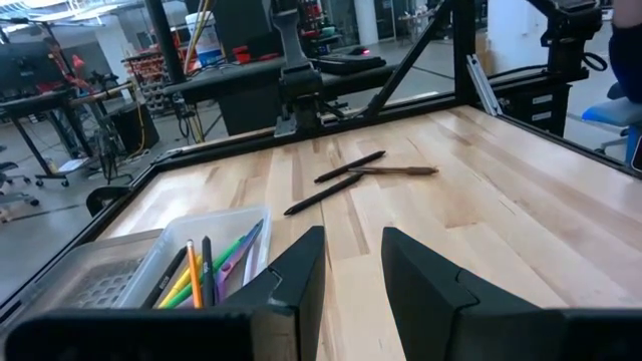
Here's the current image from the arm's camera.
How far from the camera would you say the point at (62, 212) is?
(1) 175.7 inches
(2) 112.6 inches
(3) 46.2 inches
(4) 72.1 inches
(2) 112.6 inches
Compute the depth of the point at (306, 130) in camera coordinates.
(1) 15.4 inches
(2) 55.9 inches
(3) 29.3 inches
(4) 8.1 inches
(3) 29.3 inches
The point at (34, 333) to the point at (583, 271), how far?
(1) 3.6 inches
(2) 14.3 inches
(3) 7.1 inches
(2) 14.3 inches
How far back from the lens is the point at (583, 271)?
(1) 11.1 inches
(2) 7.0 inches
(3) 4.5 inches
(4) 17.4 inches
(1) 11.1 inches
How far does the camera sit from the point at (411, 112)?
(1) 41.7 inches
(2) 29.1 inches
(2) 29.1 inches
Report the depth value at the point at (55, 267).
(1) 8.7 inches
(2) 16.6 inches
(2) 16.6 inches
How much distance separates the camera from the point at (34, 333)?
(1) 0.4 inches
(2) 0.9 inches
(3) 1.4 inches
(4) 0.6 inches
(3) 1.4 inches
Depth of the point at (109, 179) from the viewer?
(1) 63.1 inches
(2) 188.0 inches
(3) 130.6 inches
(4) 90.8 inches
(3) 130.6 inches
